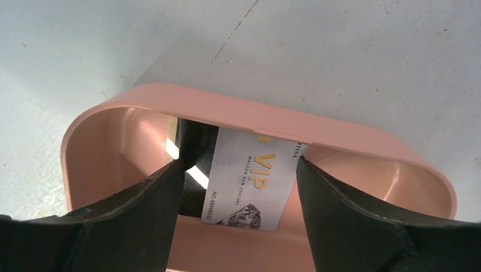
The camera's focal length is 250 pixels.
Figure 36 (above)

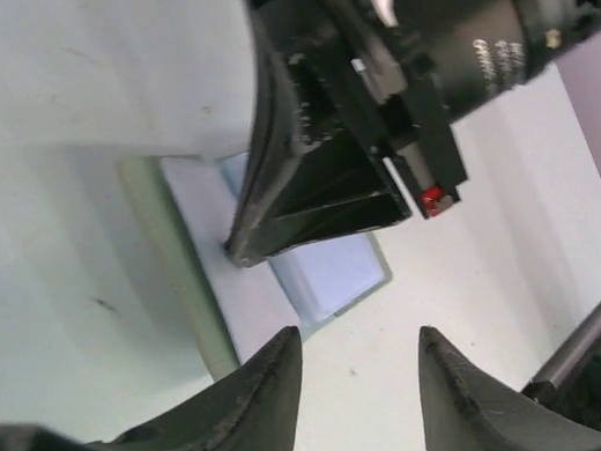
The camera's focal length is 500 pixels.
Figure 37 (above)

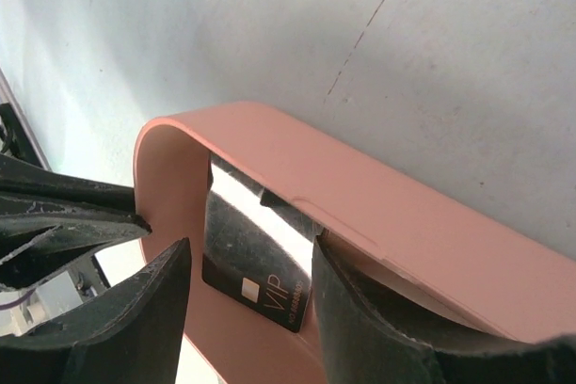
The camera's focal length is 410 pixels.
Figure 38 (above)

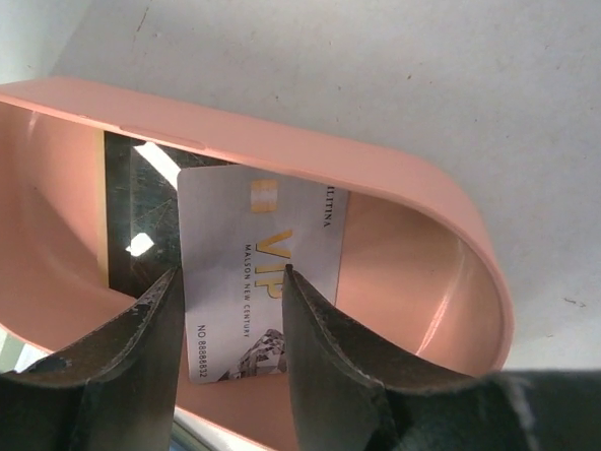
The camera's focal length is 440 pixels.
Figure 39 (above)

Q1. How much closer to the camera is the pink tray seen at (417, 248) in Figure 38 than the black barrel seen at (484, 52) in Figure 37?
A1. 0.063 m.

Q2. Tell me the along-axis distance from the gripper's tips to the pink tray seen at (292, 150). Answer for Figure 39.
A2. 0.008 m.

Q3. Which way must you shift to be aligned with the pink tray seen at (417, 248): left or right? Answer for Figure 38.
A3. Right.

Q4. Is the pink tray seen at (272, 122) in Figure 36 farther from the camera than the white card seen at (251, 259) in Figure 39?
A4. No.

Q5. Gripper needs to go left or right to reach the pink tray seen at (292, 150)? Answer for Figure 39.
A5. Right.

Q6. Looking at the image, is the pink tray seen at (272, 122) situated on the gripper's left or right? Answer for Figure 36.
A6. Right.

